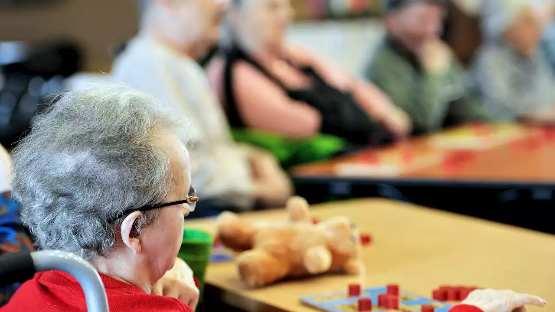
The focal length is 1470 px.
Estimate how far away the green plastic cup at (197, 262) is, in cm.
219.2
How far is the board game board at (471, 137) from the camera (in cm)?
457.7
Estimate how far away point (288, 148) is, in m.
3.926
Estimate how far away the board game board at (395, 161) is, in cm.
353.0
